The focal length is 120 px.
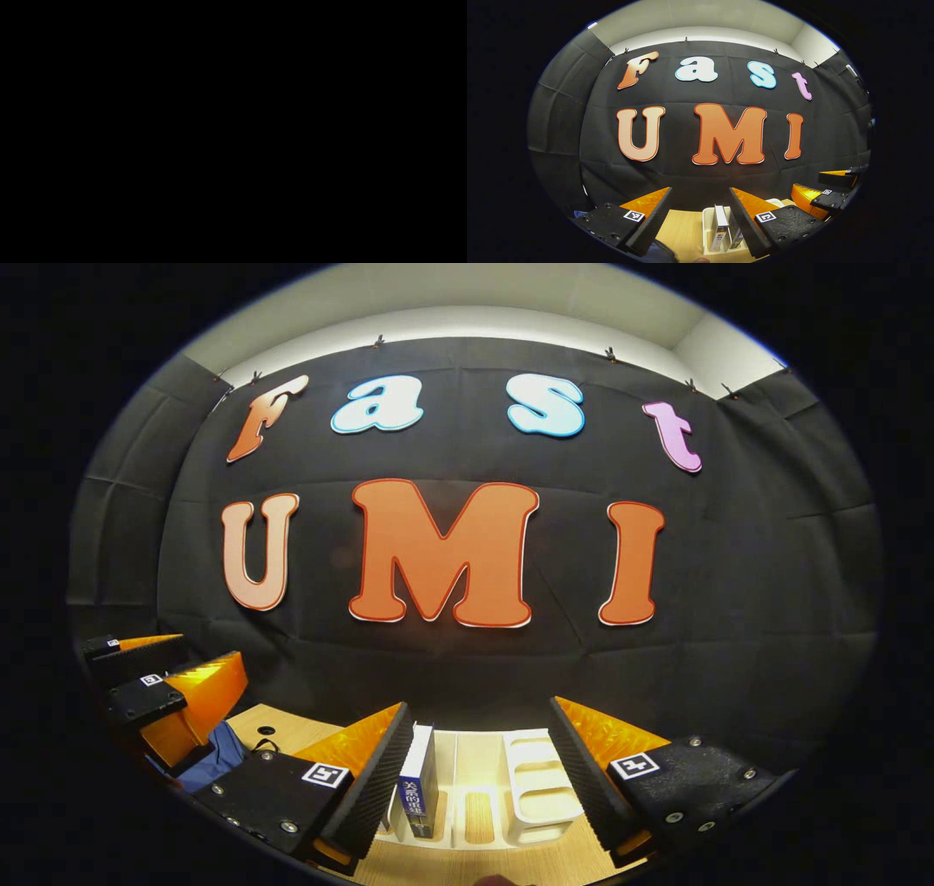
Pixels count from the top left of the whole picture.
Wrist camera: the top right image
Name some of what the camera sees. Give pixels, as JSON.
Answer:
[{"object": "wooden table", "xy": [682, 234]}, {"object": "white book", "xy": [720, 227]}]

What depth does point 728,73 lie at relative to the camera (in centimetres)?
57.4

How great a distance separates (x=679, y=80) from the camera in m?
0.57

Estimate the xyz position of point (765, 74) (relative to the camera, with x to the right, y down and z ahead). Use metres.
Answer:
(0.423, -0.432, 0.571)

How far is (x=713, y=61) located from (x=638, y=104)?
1.735ft

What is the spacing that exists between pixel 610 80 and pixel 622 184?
0.82 meters

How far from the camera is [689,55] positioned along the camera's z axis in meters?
0.58

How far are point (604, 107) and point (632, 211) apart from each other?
79.3 centimetres

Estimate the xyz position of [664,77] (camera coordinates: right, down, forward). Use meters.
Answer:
(-0.197, -0.362, 0.574)

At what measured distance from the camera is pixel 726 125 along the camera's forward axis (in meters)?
0.55

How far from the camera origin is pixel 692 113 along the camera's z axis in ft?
1.84

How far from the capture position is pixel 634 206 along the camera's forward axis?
0.276ft

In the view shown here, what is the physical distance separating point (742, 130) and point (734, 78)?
1.097 ft

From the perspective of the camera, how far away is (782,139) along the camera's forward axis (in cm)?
54.4

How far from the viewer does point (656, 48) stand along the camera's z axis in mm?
593
